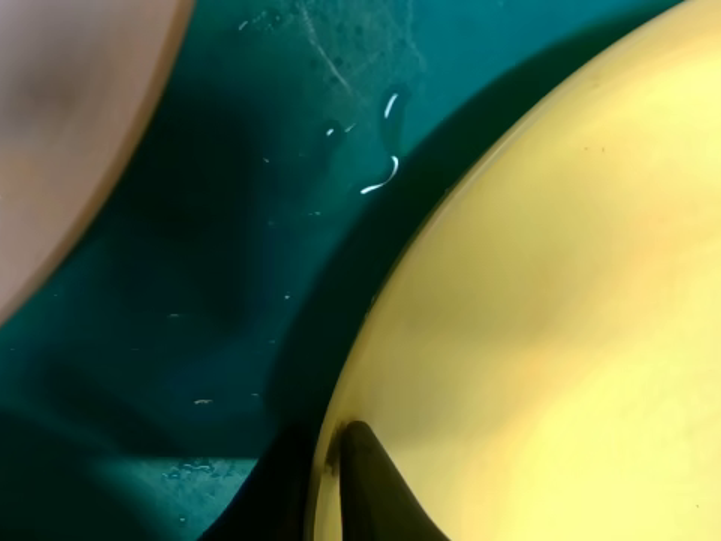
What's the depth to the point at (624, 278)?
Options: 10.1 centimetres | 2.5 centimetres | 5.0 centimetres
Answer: 10.1 centimetres
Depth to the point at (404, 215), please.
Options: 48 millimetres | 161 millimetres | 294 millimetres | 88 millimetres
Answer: 88 millimetres
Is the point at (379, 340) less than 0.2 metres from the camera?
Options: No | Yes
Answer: Yes
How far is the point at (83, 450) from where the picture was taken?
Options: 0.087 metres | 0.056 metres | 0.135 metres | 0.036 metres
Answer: 0.087 metres
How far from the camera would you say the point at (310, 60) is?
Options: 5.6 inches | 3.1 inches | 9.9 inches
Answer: 3.1 inches
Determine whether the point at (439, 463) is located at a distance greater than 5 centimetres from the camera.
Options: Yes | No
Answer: Yes
